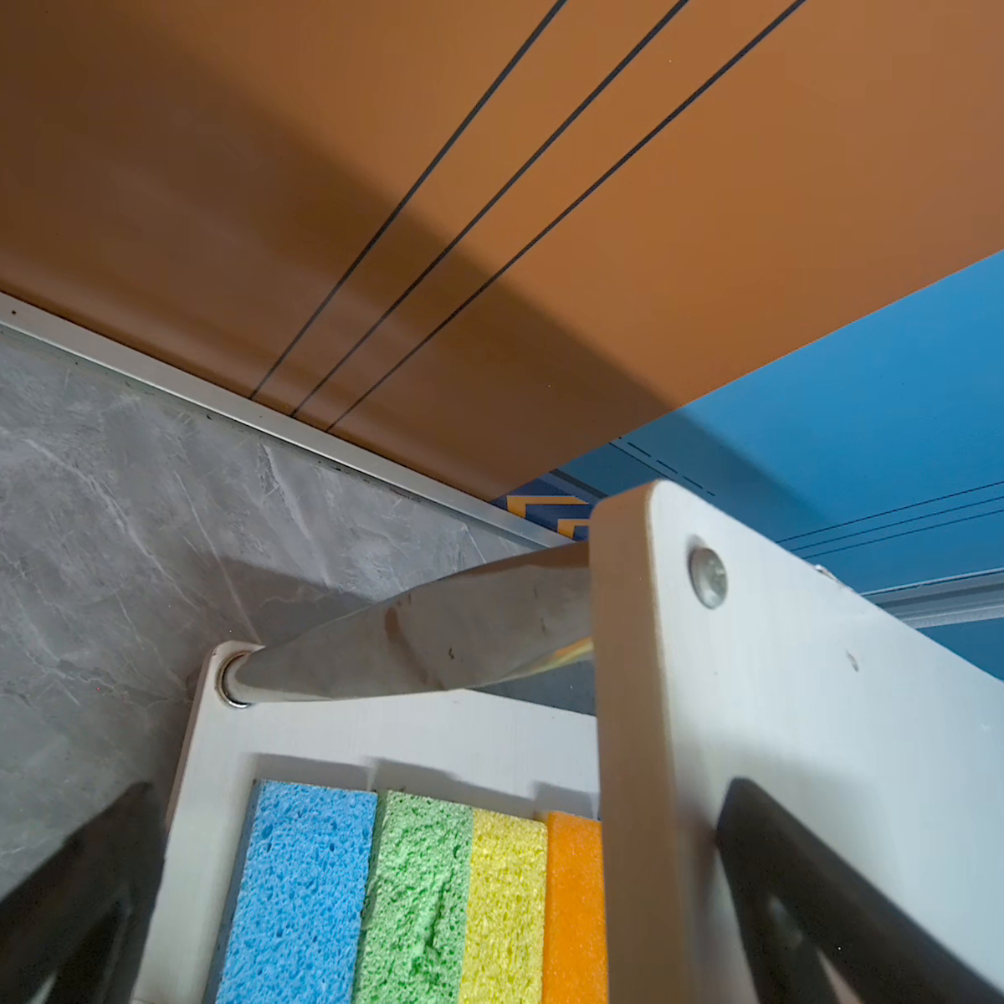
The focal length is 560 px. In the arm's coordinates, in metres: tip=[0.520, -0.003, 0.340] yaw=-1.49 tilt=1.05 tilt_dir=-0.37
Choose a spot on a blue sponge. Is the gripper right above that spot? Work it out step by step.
Blue sponge: at (304, 880)
Where the gripper would land: (98, 791)
Gap right in the picture ≈ 0.095 m
Gap up in the picture ≈ -0.042 m
Picture right, in the arm's axes = (cos(yaw), sin(yaw)) = (cos(-1.49), sin(-1.49)) = (0.081, -0.997)
Picture up, in the arm's axes = (-sin(yaw), cos(yaw)) = (0.997, 0.081)
Move = gap right · picture right + gap up · picture up = 0.095 · (0.081, -0.997) + (-0.042) · (0.997, 0.081) = (-0.034, -0.098) m
Target = tip + move = (0.520, -0.003) + (-0.034, -0.098) = (0.486, -0.101) m
Distance to move = √((-0.034)² + (-0.098)²) = 0.104 m
Lined up (within 0.02 m)? 0.104 ≥ 0.02, so no
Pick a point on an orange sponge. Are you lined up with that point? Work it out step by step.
Orange sponge: at (577, 932)
Where the gripper would land: (98, 791)
Gap right in the picture ≈ 0.306 m
Gap up in the picture ≈ -0.090 m
Picture right, in the arm's axes = (cos(yaw), sin(yaw)) = (cos(-1.49), sin(-1.49)) = (0.081, -0.997)
Picture up, in the arm's axes = (-sin(yaw), cos(yaw)) = (0.997, 0.081)
Move = gap right · picture right + gap up · picture up = 0.306 · (0.081, -0.997) + (-0.090) · (0.997, 0.081) = (-0.065, -0.312) m
Target = tip + move = (0.520, -0.003) + (-0.065, -0.312) = (0.455, -0.315) m
Distance to move = √((-0.065)² + (-0.312)²) = 0.319 m
Lined up (within 0.02 m)? 0.319 ≥ 0.02, so no
